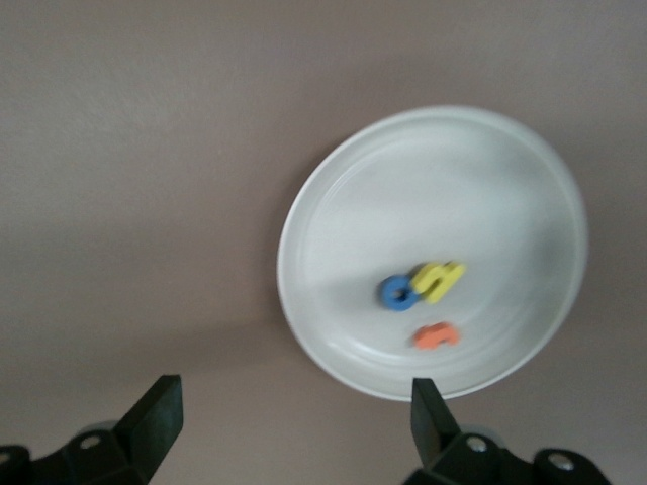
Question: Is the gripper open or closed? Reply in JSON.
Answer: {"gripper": "open"}

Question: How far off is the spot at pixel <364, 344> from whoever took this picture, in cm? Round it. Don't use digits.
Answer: twenty-nine centimetres

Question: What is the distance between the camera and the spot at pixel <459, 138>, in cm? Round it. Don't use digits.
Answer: twenty-four centimetres

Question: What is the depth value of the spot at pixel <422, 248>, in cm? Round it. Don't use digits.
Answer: twenty-seven centimetres

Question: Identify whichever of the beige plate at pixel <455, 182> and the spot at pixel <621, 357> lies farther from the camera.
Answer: the spot at pixel <621, 357>

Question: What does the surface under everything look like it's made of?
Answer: It looks like a smooth, slightly glossy brownish-grey sheet, though the exact material isn't clear.

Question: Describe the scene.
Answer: A round white plate sits on a plain brownish-grey surface, holding three small colourful pieces that look like toy letters: one blue, one yellow and one orange. The blue and yellow pieces touch or nearly touch, while the orange one lies apart. Two black gripper fingers reach in from the bottom edge.

